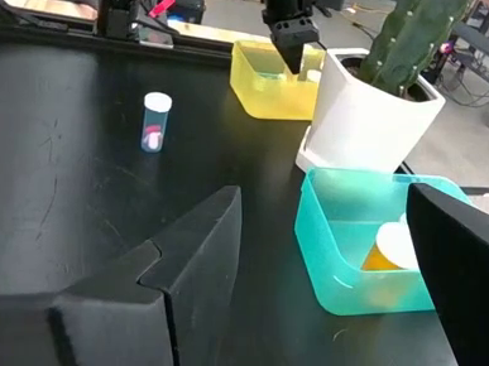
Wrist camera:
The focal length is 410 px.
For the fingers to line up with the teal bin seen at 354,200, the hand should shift 5.2 cm right.
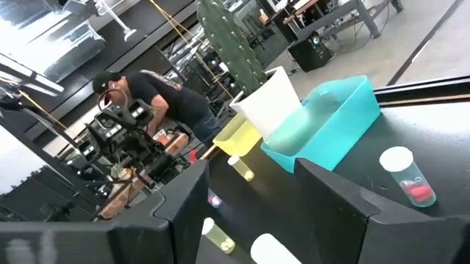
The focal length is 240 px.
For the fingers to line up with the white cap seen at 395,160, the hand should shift 13.7 cm right.
